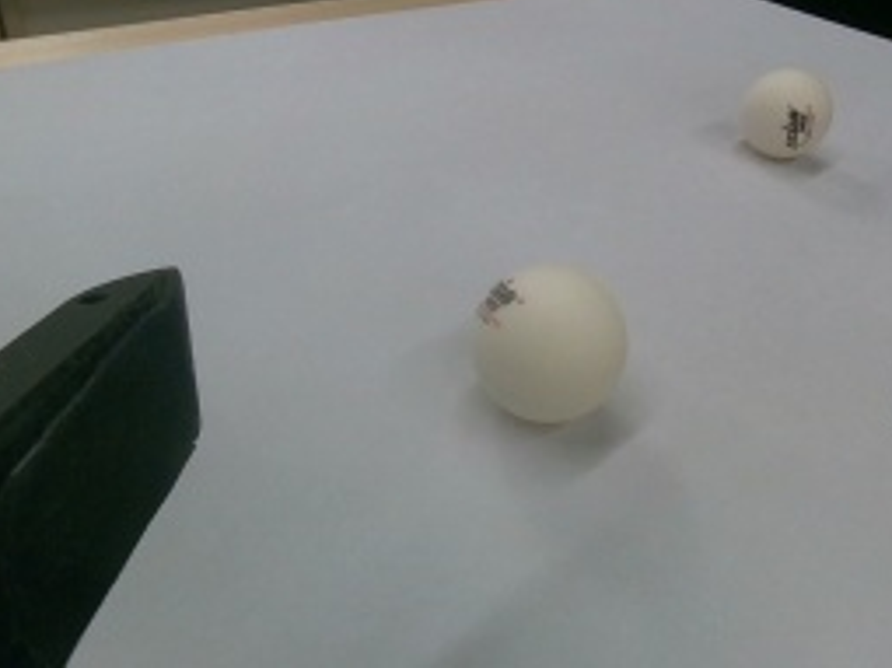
Question: Edge to edge, how wide is the white ping-pong ball @ (550,327)? Reply in plain English.
Answer: Width-wise, the white ping-pong ball @ (550,327) comes in at 3.6 cm.

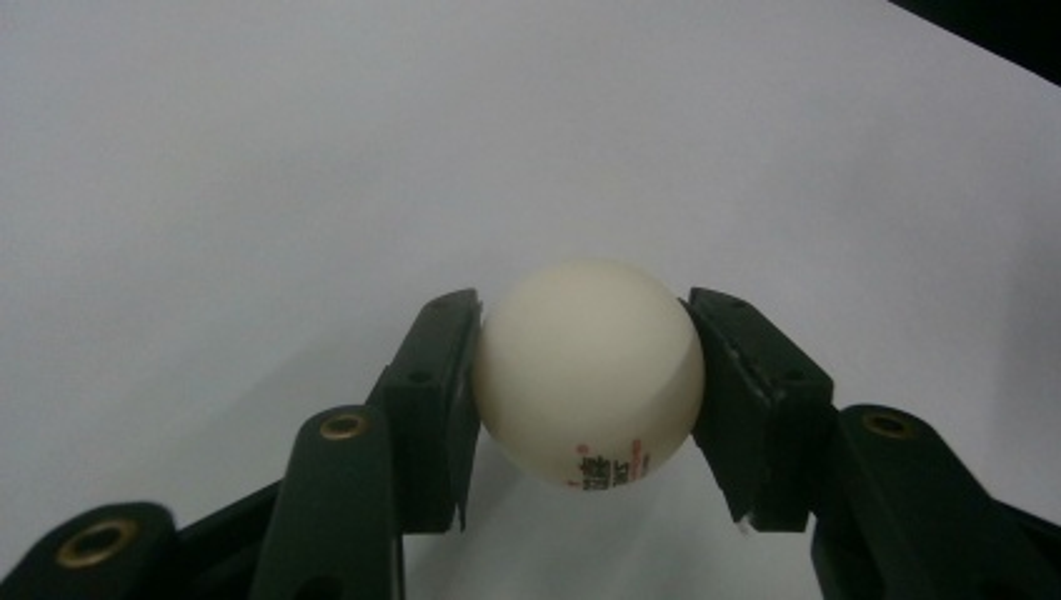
Question: Edge to edge, how wide is the white ball? Reply in plain English.
Answer: Width-wise, the white ball comes in at 3.3 cm.

